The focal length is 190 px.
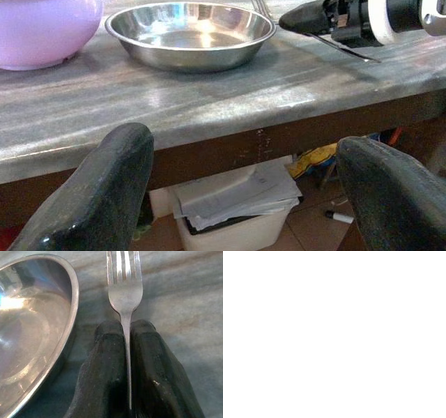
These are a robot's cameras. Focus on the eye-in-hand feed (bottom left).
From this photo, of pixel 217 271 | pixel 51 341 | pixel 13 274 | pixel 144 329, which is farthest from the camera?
pixel 13 274

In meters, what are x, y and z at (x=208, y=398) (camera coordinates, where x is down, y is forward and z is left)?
(0.028, 0.082, -0.042)

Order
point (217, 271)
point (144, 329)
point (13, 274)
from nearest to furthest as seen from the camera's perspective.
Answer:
point (144, 329)
point (217, 271)
point (13, 274)

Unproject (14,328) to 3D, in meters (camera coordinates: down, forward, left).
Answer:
(-0.005, 0.163, 0.086)

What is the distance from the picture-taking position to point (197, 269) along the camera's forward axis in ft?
0.40

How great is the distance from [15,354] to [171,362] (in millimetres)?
126

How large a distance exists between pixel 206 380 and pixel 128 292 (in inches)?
2.79

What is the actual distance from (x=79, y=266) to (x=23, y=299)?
6.2cm

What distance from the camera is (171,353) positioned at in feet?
0.27

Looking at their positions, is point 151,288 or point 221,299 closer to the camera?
point 221,299

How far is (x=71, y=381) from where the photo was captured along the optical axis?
110 millimetres

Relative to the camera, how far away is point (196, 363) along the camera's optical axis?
91mm

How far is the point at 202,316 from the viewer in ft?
0.34

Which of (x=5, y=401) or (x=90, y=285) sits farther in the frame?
(x=90, y=285)

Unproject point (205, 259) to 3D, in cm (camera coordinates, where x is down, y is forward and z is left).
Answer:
(-5.2, 12.5, -6.5)

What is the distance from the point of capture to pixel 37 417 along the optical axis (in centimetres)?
10.8

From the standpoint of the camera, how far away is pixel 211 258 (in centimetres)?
12.5

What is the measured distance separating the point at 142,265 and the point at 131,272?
14 millimetres

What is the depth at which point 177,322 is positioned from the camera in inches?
4.21

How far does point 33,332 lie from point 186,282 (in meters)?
0.12

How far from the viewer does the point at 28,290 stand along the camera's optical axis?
0.17 m

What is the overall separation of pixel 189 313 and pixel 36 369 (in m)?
0.11

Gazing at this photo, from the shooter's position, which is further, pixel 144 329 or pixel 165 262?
pixel 165 262
